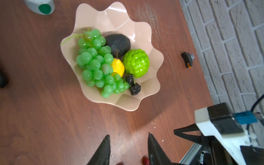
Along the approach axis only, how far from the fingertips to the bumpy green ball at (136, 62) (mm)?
166 mm
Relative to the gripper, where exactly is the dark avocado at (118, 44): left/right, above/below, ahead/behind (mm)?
26 mm to the left; 69 mm up; 187 mm forward
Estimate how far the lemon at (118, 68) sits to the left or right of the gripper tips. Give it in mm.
25 mm to the left
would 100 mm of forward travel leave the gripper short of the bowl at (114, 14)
Yes
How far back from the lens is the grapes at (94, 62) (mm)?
167 mm
